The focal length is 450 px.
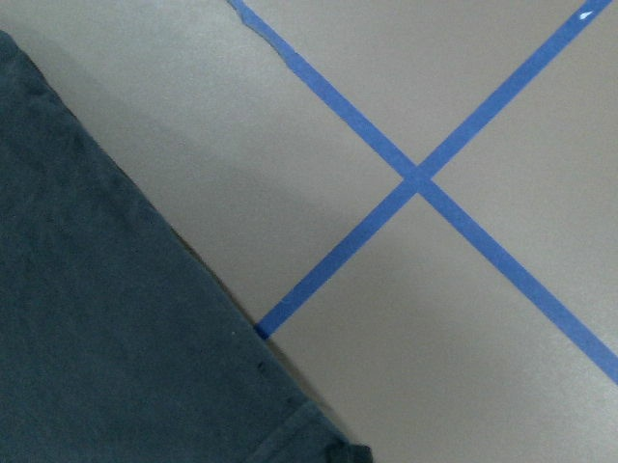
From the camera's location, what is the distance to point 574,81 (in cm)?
24.1

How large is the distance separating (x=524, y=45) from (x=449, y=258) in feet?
0.414

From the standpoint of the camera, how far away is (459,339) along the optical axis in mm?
234

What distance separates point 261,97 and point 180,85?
2.05 inches

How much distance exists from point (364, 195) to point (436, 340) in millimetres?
87

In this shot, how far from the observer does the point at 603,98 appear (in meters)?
0.238

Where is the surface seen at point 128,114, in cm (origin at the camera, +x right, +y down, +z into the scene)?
(-11.2, -7.2, 27.5)

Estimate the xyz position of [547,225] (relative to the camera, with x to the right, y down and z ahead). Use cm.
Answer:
(12.4, -0.3, 23.4)

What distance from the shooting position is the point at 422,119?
250 millimetres

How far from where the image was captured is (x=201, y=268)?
24.9 cm

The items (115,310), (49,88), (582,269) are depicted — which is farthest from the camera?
(49,88)

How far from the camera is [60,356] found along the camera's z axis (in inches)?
10.00

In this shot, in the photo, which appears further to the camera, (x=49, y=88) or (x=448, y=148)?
(x=49, y=88)

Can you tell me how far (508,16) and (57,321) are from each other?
1.016ft

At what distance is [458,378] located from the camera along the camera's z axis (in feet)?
0.759

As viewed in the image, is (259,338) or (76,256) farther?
(76,256)

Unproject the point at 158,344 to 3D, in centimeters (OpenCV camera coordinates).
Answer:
(-8.2, 6.2, 24.3)

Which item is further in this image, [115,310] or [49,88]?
[49,88]

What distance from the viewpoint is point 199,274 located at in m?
0.247

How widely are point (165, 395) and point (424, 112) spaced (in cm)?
21.0

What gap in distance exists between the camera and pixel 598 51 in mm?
241

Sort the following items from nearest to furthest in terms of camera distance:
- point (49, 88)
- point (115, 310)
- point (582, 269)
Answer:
point (582, 269)
point (115, 310)
point (49, 88)

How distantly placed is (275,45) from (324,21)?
3.2cm
